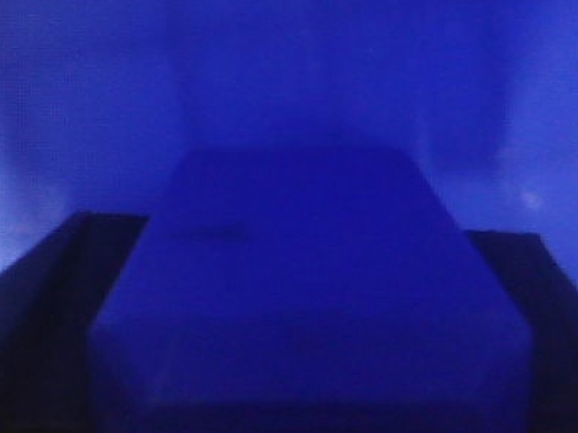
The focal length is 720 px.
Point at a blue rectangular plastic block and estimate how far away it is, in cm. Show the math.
Pixel: (303, 326)
Edges: (96, 324), (525, 324)
Apparent size = 525 − 96 = 429 px
Real size ≈ 4.2 cm
Distance = focal length × real size / apparent size = 720 × 4.2 / 429 = 7.0 cm
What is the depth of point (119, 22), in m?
0.137
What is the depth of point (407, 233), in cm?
8.9
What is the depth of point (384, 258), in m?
0.082
